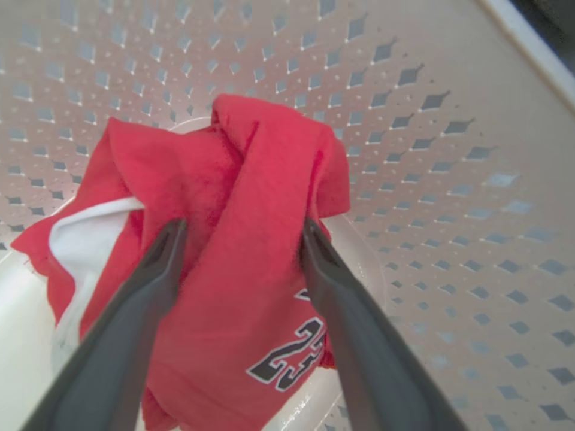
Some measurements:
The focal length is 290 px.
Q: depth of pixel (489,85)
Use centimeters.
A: 8.9 cm.
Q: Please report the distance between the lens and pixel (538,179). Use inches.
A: 3.8 in.
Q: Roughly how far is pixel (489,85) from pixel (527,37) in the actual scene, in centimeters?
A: 1.4 cm.
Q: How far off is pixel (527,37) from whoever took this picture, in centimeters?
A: 7.7 cm.
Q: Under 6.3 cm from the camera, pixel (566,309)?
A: No.
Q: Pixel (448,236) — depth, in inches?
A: 5.2 in.
